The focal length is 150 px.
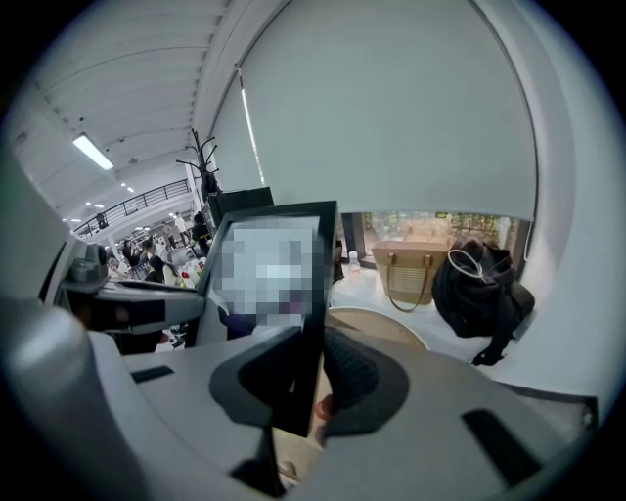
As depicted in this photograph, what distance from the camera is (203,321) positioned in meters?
0.14

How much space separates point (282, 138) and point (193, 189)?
252.45 inches

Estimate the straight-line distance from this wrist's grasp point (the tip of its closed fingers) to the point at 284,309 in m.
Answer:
0.02

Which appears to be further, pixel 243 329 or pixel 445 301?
pixel 445 301

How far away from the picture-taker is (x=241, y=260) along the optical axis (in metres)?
0.14

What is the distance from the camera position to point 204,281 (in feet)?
0.48

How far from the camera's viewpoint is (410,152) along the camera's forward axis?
1.518 feet

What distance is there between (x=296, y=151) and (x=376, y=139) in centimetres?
53.0

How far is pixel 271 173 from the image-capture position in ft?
3.68

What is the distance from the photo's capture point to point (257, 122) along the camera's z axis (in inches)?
39.02

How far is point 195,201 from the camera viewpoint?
198.49 inches

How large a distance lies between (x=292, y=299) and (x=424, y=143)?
2.282 feet

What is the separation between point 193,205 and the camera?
550.0 cm

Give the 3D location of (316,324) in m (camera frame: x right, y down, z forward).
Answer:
(0.001, 0.057, 0.110)

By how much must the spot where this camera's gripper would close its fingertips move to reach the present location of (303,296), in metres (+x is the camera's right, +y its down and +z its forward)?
(-0.002, -0.016, 0.013)

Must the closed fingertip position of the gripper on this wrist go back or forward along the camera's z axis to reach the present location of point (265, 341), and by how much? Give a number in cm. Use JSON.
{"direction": "back", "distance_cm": 3.0}

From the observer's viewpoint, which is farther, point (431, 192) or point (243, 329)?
point (431, 192)

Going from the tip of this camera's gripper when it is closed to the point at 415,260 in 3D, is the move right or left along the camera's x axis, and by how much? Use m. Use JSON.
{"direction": "right", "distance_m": 0.407}

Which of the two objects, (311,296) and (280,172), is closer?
(311,296)

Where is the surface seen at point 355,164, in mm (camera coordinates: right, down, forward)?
(200, -427, 648)

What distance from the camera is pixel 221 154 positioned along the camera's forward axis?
1706 mm

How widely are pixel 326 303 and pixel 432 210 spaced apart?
2.095ft

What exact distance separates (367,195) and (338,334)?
2.336 feet

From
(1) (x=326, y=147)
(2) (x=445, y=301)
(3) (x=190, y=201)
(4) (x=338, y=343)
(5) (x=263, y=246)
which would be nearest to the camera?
(4) (x=338, y=343)

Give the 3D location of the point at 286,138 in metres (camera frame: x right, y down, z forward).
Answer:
(-0.197, -0.789, 0.868)

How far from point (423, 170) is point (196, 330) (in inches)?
30.35

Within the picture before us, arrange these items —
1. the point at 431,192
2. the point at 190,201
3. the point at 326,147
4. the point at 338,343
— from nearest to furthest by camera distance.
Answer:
the point at 338,343 < the point at 431,192 < the point at 326,147 < the point at 190,201
